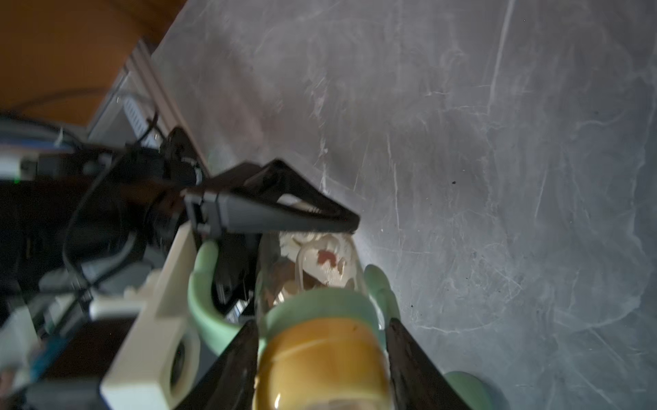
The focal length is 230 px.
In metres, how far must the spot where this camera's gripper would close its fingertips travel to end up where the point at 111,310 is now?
0.10

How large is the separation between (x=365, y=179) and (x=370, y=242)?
0.09 m

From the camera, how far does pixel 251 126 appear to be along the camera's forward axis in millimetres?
398

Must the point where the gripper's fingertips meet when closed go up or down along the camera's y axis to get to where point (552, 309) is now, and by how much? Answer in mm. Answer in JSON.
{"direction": "down", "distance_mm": 63}

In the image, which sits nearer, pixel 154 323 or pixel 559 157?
pixel 154 323

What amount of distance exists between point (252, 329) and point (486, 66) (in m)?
0.34

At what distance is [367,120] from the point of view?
32.4 centimetres

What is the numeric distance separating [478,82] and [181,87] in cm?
50.5

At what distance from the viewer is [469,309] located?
28.6 cm

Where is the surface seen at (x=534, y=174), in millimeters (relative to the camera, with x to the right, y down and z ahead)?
(239, -28, 257)

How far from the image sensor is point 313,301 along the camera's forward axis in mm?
98

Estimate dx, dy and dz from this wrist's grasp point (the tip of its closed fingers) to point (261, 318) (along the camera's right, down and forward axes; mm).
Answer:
(-28, 1, 12)

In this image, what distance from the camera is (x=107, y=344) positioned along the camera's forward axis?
96 millimetres

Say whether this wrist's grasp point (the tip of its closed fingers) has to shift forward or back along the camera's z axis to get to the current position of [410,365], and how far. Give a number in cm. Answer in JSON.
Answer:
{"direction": "back", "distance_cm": 2.5}

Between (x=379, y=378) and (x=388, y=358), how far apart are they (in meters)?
0.01

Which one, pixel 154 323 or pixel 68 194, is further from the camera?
pixel 68 194

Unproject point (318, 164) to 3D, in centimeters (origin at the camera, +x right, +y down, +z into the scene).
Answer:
(-0.4, -5.2, 35.4)

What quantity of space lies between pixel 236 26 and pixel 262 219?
0.42m

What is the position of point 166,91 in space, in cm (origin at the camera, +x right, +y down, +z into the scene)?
(-31.8, -20.9, 47.3)

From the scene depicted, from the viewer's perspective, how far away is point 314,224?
0.13 metres

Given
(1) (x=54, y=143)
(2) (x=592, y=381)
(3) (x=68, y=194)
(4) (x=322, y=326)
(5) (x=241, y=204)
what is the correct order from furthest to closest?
(1) (x=54, y=143)
(2) (x=592, y=381)
(3) (x=68, y=194)
(5) (x=241, y=204)
(4) (x=322, y=326)

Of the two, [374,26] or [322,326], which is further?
[374,26]

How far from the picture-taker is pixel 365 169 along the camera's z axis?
0.33 meters

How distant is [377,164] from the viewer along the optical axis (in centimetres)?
32.1

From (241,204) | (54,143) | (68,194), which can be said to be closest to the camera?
(241,204)

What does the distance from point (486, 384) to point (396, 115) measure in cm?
33.5

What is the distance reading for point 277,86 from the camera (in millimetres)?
376
